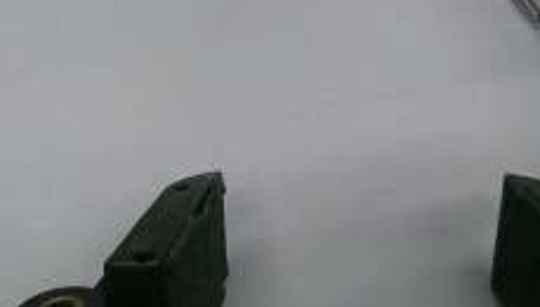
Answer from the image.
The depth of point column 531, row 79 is 133 mm.
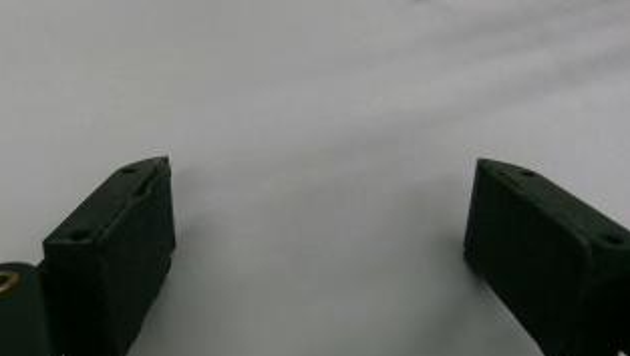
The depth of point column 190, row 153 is 118 mm.
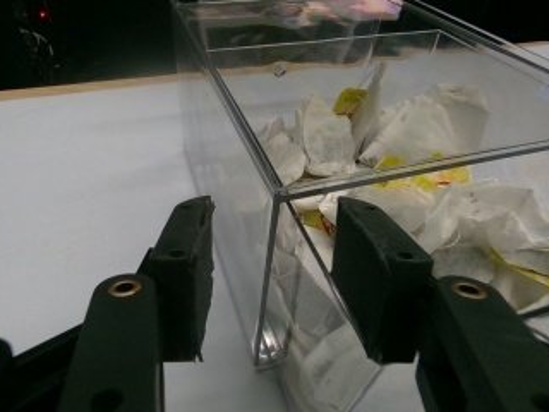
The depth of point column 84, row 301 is 195 mm.
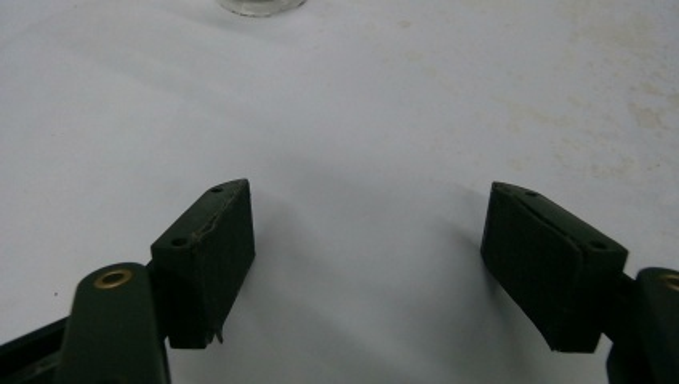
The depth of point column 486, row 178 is 118 mm.
